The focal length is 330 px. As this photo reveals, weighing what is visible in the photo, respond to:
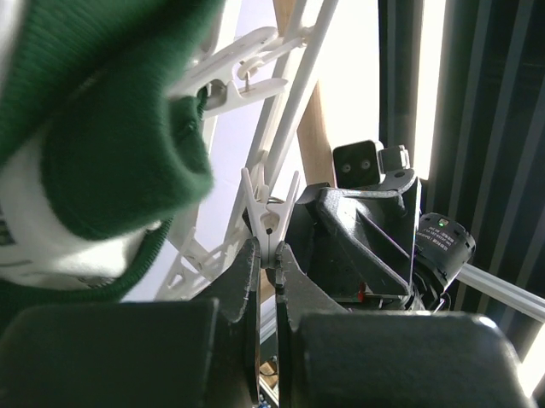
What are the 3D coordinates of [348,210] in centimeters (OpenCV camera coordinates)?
(3.9, 0.3, 17.1)

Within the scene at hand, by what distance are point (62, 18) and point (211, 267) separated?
0.434 feet

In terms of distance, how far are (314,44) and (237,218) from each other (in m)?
0.09

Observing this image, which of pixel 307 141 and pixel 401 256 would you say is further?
pixel 307 141

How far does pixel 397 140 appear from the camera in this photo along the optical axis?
86.83 inches

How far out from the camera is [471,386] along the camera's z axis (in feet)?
0.10

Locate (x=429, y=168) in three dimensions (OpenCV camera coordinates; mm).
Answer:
(1003, -226, 2118)

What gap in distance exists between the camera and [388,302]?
8.65 inches

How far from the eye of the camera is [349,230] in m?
0.17

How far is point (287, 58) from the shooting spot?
154 mm

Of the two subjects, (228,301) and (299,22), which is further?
(299,22)

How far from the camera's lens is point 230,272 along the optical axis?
0.333ft

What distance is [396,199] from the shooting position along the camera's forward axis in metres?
0.22

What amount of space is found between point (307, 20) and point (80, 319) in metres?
0.15

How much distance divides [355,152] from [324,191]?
0.15m

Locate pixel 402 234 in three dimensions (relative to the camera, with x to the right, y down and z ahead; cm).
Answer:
(8.4, 2.0, 21.4)

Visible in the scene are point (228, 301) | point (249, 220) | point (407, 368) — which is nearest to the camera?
point (407, 368)

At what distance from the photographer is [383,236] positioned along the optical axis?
19.5 centimetres

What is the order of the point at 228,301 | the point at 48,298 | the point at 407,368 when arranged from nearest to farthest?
the point at 407,368
the point at 228,301
the point at 48,298

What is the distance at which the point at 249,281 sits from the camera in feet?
0.31

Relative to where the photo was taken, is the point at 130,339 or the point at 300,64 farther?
the point at 300,64

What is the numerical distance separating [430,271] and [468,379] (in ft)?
0.93

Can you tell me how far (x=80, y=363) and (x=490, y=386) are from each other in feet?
0.12
